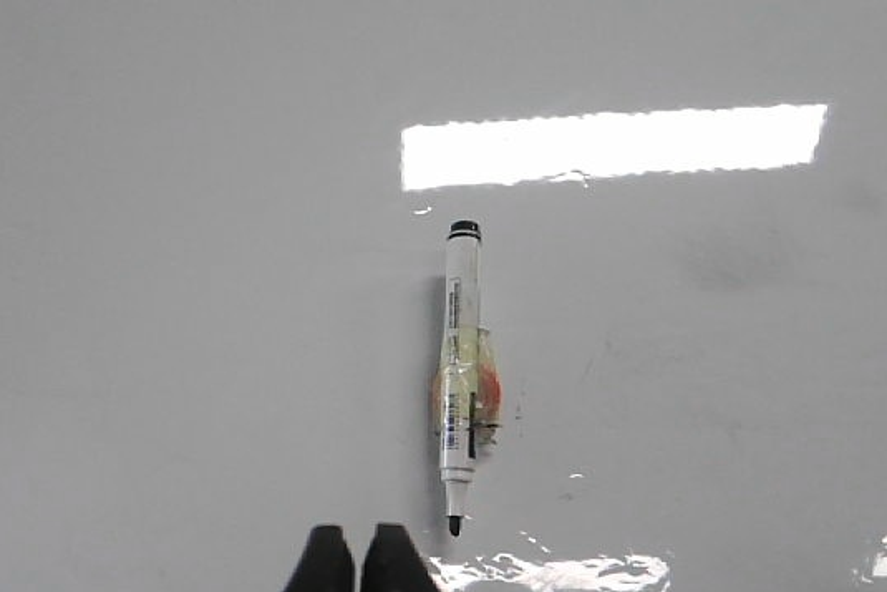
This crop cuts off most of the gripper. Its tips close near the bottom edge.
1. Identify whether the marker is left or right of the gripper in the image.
right
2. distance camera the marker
344 mm
